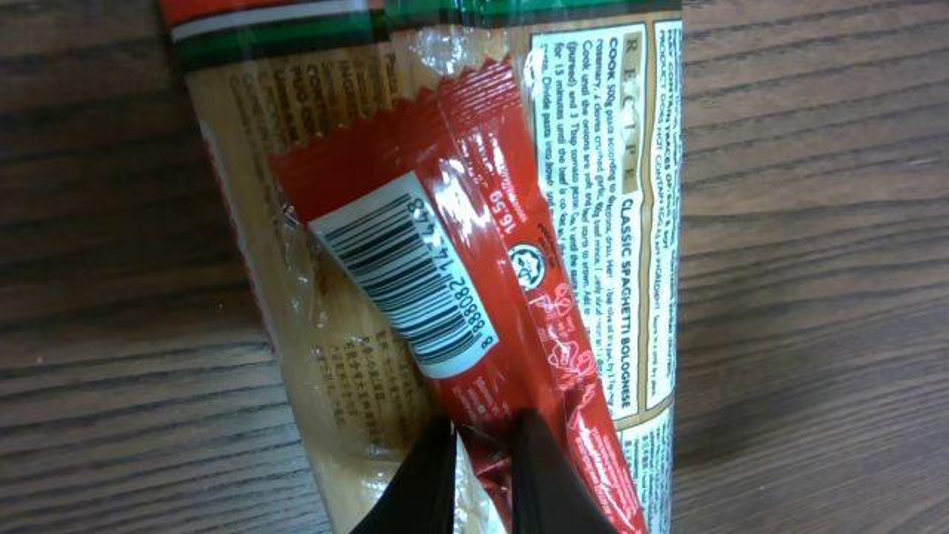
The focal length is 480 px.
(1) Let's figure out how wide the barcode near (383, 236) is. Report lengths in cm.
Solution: Something like 1.5 cm.
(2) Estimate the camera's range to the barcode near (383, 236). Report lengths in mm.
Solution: Roughly 68 mm.
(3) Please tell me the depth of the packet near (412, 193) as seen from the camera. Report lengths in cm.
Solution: Somewhere near 6.6 cm.
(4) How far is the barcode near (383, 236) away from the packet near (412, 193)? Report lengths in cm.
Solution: Just about 0.7 cm.
